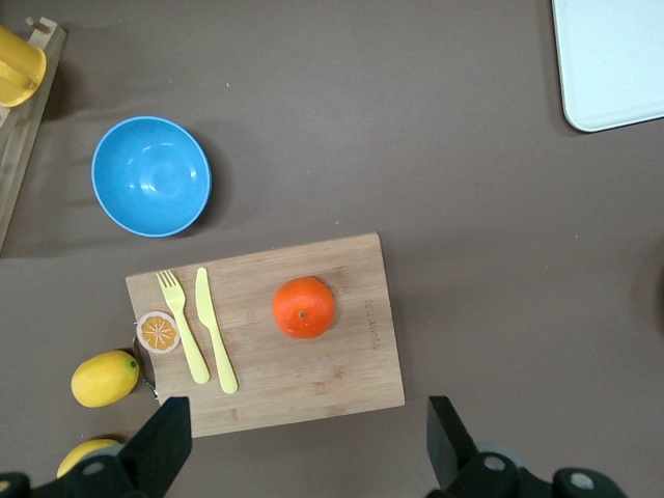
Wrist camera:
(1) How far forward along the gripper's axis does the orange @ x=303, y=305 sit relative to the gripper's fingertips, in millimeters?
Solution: 305 mm.
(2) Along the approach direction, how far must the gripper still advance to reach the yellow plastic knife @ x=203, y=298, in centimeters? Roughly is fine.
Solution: 35 cm.
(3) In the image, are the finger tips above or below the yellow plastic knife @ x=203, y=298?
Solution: Below.
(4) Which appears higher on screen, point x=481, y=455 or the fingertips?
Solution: The fingertips.
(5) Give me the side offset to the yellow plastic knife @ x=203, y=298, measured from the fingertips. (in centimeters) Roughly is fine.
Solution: Left: 16 cm.
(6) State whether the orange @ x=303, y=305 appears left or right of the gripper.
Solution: Left.
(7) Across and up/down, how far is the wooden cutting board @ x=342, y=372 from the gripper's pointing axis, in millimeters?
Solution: Right: 20 mm / down: 132 mm.
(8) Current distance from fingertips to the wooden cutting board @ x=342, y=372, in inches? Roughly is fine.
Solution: 15 in.
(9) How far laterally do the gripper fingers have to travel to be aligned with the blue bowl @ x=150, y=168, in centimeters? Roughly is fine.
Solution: Left: 22 cm.
